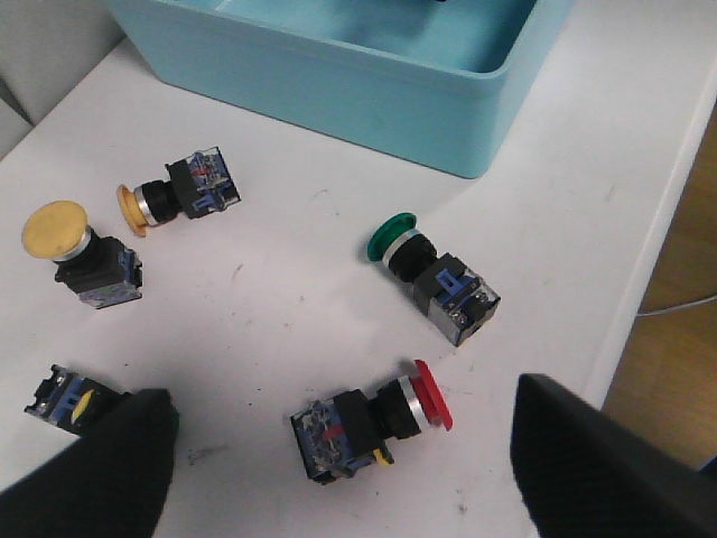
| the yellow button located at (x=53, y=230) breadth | 35 mm |
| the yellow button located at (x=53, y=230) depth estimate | 311 mm |
